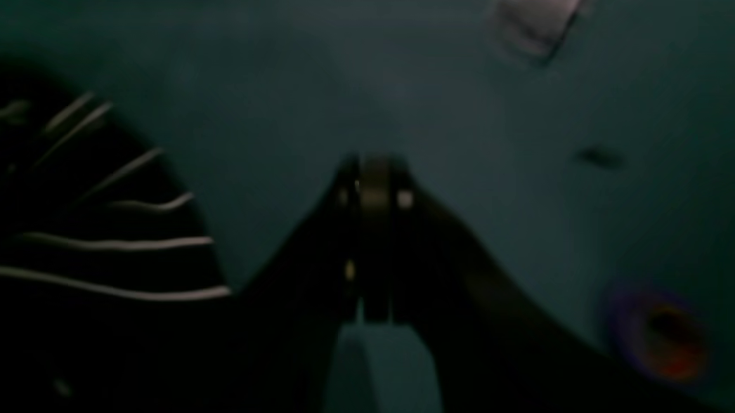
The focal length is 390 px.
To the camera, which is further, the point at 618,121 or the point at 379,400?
the point at 618,121

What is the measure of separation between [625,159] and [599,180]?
28 millimetres

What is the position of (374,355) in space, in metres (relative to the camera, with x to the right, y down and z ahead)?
(0.003, 0.071, 0.185)

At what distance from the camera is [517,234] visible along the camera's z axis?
215 millimetres

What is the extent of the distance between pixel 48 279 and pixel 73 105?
0.085 m

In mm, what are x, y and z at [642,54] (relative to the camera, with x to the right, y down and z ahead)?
(201, -111, 270)

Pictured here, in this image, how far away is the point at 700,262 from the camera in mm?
232

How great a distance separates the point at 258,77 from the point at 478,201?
142mm

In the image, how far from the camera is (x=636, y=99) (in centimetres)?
25.9

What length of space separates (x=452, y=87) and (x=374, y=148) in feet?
0.220

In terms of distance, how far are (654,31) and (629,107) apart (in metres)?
0.076

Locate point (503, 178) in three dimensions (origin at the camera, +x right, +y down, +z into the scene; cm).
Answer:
(8.0, -1.7, 22.3)

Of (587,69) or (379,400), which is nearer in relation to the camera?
(379,400)

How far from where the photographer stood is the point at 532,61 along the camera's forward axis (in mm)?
252

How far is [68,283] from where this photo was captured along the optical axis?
6.84 inches

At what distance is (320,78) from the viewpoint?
0.730 feet

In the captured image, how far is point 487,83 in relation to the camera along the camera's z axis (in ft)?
0.790

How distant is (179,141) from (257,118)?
1.59 inches

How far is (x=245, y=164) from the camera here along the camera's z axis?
0.660ft

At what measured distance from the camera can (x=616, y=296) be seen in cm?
21.4
